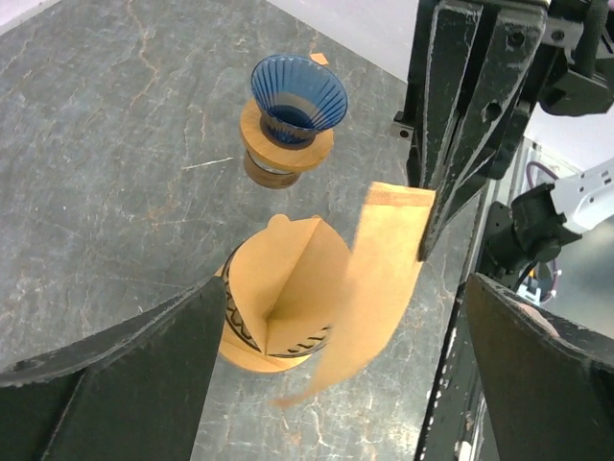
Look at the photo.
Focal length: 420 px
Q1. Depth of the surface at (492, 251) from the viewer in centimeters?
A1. 60.7 centimetres.

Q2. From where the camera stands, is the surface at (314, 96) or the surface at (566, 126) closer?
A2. The surface at (314, 96).

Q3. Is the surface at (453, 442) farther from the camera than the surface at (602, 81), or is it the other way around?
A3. The surface at (453, 442).

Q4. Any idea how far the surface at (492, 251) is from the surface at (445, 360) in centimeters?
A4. 19.0 centimetres.

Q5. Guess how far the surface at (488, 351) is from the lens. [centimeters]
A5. 11.7 centimetres.

